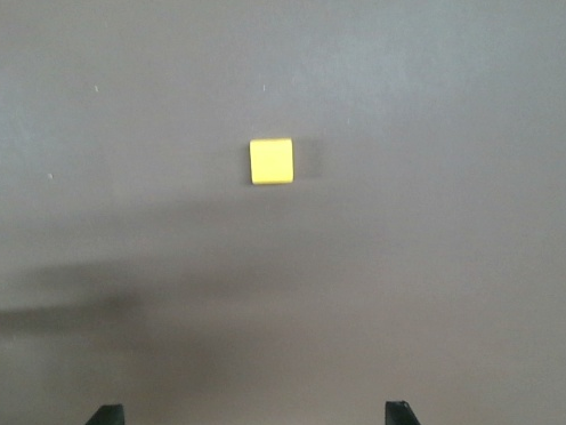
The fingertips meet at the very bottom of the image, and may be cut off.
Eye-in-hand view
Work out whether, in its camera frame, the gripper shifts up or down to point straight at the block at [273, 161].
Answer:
Up.
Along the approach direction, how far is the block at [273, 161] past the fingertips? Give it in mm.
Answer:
~374 millimeters.
